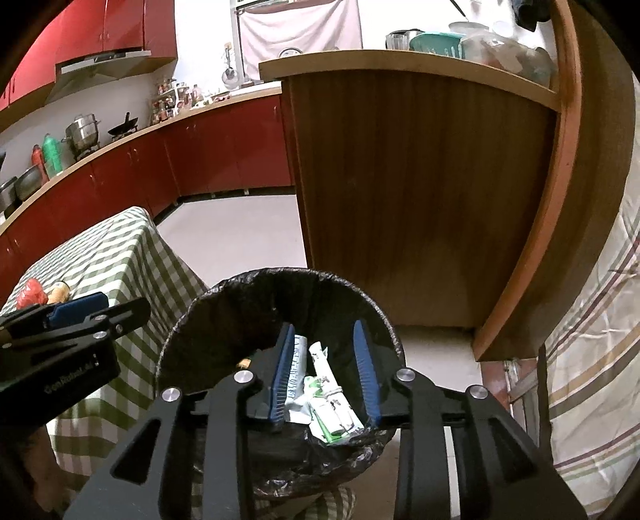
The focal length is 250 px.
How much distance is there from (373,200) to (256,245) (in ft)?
3.044

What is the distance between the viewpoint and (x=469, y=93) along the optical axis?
28.9 cm

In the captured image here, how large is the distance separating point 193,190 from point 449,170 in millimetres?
1996

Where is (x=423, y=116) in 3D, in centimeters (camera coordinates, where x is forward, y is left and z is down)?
(34.8, -17.5, -27.2)

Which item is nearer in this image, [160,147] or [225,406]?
[225,406]

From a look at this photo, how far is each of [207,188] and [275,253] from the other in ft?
3.517

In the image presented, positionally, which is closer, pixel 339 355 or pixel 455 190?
pixel 339 355

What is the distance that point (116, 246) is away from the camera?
0.775 ft

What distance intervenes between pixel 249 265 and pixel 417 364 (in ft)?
2.857

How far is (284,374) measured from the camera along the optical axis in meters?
0.085

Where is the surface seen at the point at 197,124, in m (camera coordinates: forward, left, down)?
(1.391, 0.924, -1.062)

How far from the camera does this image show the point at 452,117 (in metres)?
0.332

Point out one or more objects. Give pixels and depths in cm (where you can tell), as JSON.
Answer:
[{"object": "bin", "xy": [224, 296], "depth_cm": 25.1}, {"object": "white wrappers", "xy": [332, 404], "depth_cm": 21.8}, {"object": "striped cloth", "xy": [592, 360]}]

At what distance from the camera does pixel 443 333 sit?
0.777 meters

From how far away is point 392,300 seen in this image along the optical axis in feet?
2.208

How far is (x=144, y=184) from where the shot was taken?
1.393 m

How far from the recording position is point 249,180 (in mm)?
1687

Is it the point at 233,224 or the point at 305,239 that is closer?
the point at 305,239
